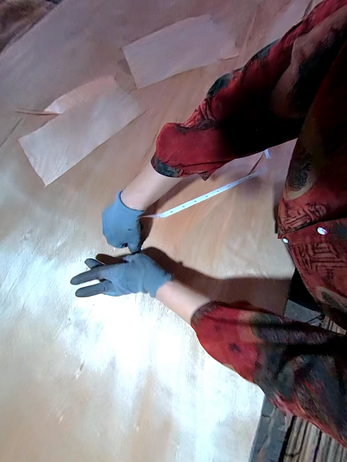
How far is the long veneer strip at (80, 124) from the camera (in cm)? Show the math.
Endpoints: (30, 165), (127, 91)
Actual size ≈ 34.3 cm
Size in pixels = √((127 − 30)² + (165 − 91)²) = 122 px
Focal length ≈ 160 px
Depth = focal length × actual size ÷ size in pixels = 160 × 34.3 ÷ 122 = 45.0 cm
